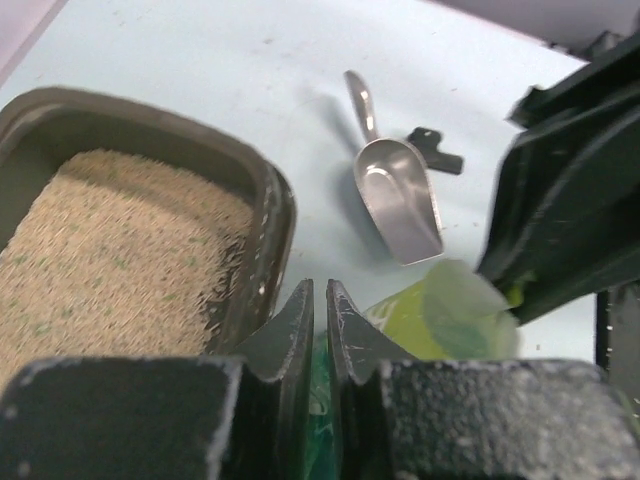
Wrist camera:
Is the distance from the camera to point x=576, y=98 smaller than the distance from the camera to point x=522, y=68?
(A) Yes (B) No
(A) Yes

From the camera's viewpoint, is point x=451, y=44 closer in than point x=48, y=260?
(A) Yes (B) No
(B) No

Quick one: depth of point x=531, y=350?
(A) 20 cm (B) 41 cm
(B) 41 cm

